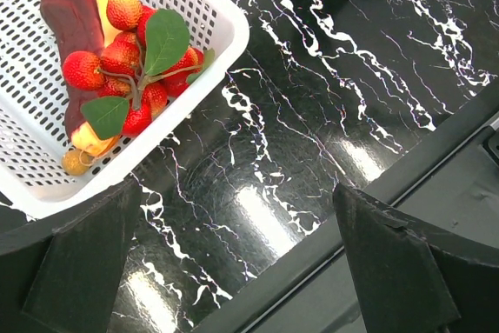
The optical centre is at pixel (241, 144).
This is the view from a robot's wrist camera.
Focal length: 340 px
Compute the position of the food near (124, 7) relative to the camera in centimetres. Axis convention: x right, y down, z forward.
(-11.2, -13.3, 32.5)

